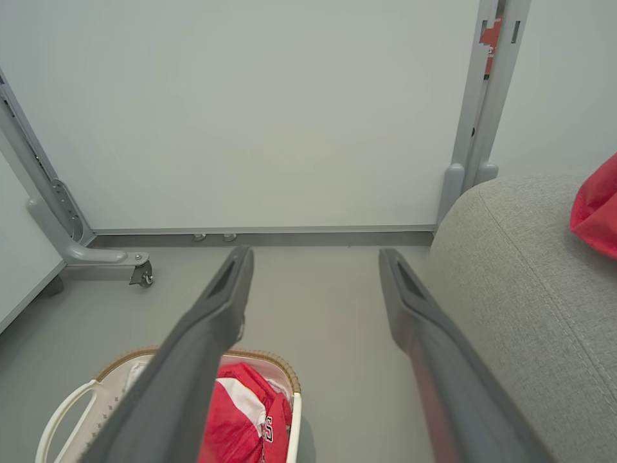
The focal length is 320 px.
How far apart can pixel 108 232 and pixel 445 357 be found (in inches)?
43.09

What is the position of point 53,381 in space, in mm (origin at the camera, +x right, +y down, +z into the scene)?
(-543, 318, 625)

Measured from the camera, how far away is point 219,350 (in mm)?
79

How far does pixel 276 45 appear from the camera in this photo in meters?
0.633

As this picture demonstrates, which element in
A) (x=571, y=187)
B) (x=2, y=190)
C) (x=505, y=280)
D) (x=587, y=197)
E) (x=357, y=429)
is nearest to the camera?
(x=587, y=197)

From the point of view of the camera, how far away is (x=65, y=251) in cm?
81.4

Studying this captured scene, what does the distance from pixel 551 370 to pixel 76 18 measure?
0.935m

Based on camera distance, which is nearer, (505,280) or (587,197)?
(587,197)

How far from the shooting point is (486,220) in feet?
1.279

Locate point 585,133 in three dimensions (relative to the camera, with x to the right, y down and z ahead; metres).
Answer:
(0.578, -0.205, 0.657)

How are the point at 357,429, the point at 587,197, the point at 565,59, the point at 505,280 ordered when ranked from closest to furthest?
the point at 587,197 → the point at 505,280 → the point at 357,429 → the point at 565,59

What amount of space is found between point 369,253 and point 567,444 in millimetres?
676

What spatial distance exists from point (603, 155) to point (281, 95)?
2.315 ft

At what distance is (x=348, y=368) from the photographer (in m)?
0.597

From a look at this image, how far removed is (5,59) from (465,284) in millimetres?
1026

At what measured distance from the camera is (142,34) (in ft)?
2.107

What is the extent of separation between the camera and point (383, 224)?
0.830 metres

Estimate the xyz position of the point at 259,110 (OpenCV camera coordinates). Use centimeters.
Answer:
(-10.7, -26.2, 70.6)

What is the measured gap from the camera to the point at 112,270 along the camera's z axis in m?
0.921

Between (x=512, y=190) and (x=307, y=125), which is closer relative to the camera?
(x=512, y=190)

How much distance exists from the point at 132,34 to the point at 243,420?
2.423 ft

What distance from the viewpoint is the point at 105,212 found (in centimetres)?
91.0
